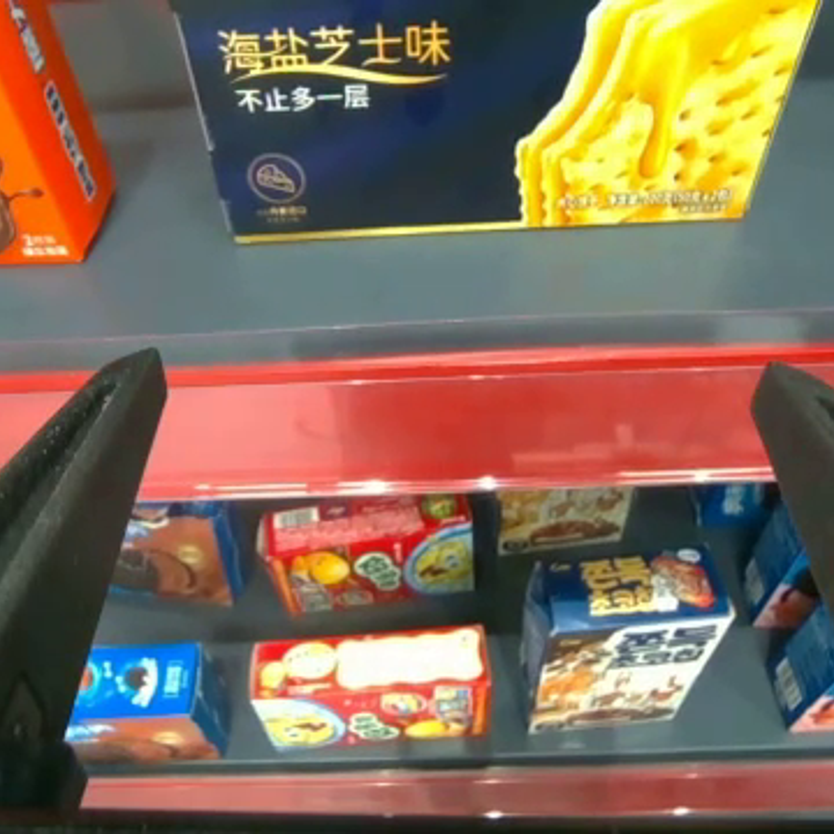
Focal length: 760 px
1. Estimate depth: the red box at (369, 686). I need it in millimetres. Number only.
521
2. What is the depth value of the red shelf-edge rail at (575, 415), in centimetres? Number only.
24.4
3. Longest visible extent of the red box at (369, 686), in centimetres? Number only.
16.4
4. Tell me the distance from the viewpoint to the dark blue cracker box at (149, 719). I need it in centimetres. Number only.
51.5
